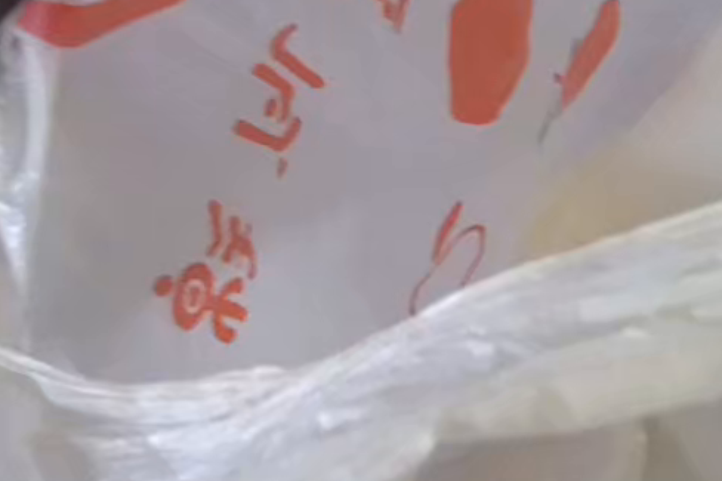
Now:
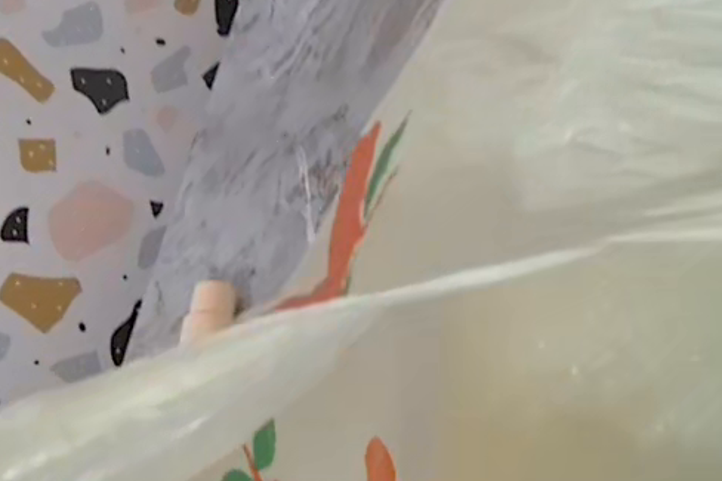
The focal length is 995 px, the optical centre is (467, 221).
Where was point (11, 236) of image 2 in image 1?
hidden
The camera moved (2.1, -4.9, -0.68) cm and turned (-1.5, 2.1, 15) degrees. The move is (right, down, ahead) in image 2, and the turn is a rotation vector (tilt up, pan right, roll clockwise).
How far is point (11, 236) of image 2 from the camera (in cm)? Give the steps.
In image 1: hidden, so can't triangulate
Estimated depth ~ 71.3 cm
